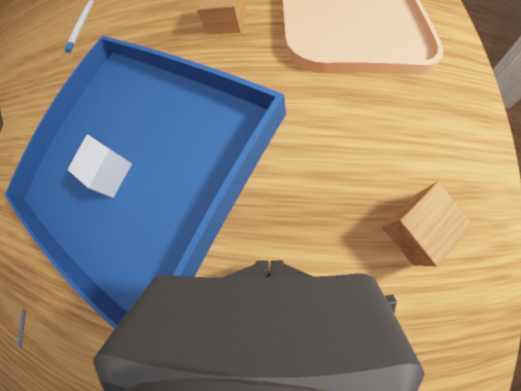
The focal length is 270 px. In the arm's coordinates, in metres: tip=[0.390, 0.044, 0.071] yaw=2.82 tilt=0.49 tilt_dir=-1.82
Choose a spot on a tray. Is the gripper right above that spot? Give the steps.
Tray: at (164, 180)
Where the gripper would land: (272, 265)
Gap right in the image ~ -0.073 m
Gap up in the image ~ 0.055 m
Image right, in the arm's axes = (cos(yaw), sin(yaw)) = (cos(2.82), sin(2.82)) = (-0.949, 0.316)
Image up, in the arm's axes = (-sin(yaw), cos(yaw)) = (-0.316, -0.949)
Move = gap right * image right + gap up * image up = -0.073 * (-0.949, 0.316) + 0.055 * (-0.316, -0.949) = (0.052, -0.075) m
Goal = tip + move = (0.390, 0.044) + (0.052, -0.075) = (0.442, -0.031) m
Distance to move = sqrt(0.052**2 + (-0.075)**2) = 0.091 m
Lined up (within 0.02 m)? 0.091 >= 0.02, so no
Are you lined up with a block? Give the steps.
Block: at (99, 167)
Where the gripper would land: (272, 265)
Gap right in the image ~ -0.110 m
Gap up in the image ~ 0.057 m
Image right, in the arm's axes = (cos(yaw), sin(yaw)) = (cos(2.82), sin(2.82)) = (-0.949, 0.316)
Image up, in the arm's axes = (-sin(yaw), cos(yaw)) = (-0.316, -0.949)
Move = gap right * image right + gap up * image up = -0.110 * (-0.949, 0.316) + 0.057 * (-0.316, -0.949) = (0.086, -0.089) m
Goal = tip + move = (0.390, 0.044) + (0.086, -0.089) = (0.476, -0.045) m
Distance to move = sqrt(0.086**2 + (-0.089)**2) = 0.124 m
Lined up (within 0.02 m)? 0.124 >= 0.02, so no
